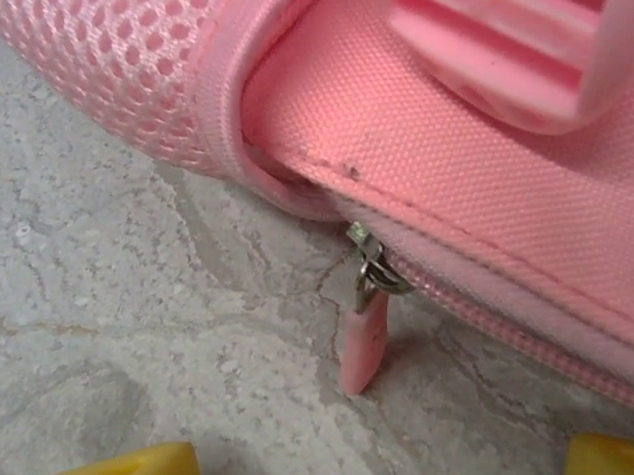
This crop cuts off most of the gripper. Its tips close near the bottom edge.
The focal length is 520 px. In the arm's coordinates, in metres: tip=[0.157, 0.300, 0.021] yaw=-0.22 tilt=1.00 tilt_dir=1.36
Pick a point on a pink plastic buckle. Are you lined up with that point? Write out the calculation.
Pink plastic buckle: pixel (534, 27)
Going straight down, the gripper lands at: (382, 471)
Offset right in the picture ~ 0.016 m
Offset up in the picture ~ 0.028 m
Picture right, in the arm's axes = (cos(yaw), sin(yaw)) = (cos(-0.22), sin(-0.22)) = (0.976, -0.218)
Picture up, in the arm's axes = (-sin(yaw), cos(yaw)) = (0.218, 0.976)
Move = offset right * picture right + offset up * picture up = 0.016 * (0.976, -0.218) + 0.028 * (0.218, 0.976) = (0.022, 0.024) m
Target = tip + move = (0.157, 0.300) + (0.022, 0.024) = (0.179, 0.324) m
Distance to move = sqrt(0.022**2 + 0.024**2) = 0.033 m
Lined up (within 0.02 m)? 0.033 >= 0.02, so no
